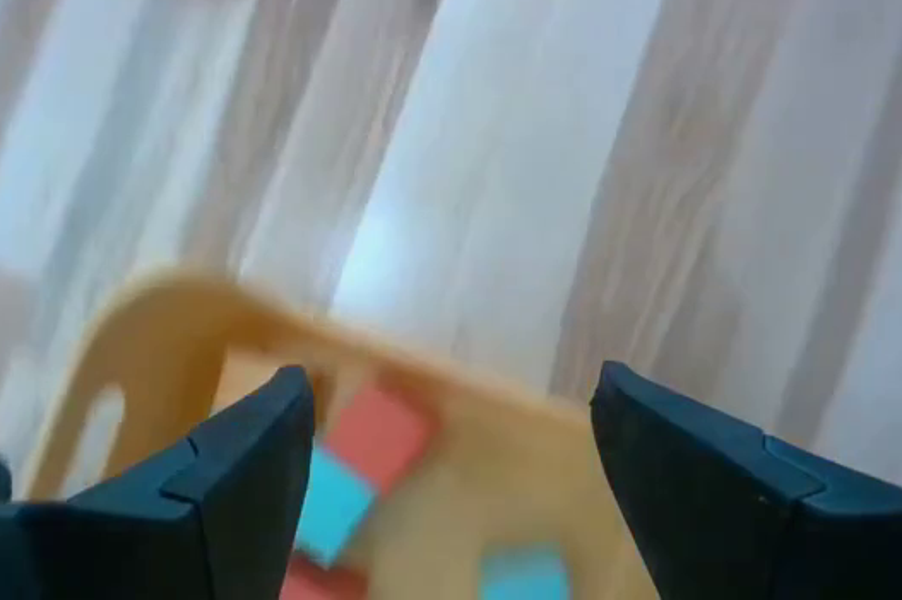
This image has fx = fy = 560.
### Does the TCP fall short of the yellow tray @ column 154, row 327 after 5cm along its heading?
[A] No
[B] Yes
B

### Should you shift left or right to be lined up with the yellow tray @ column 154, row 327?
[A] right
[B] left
B

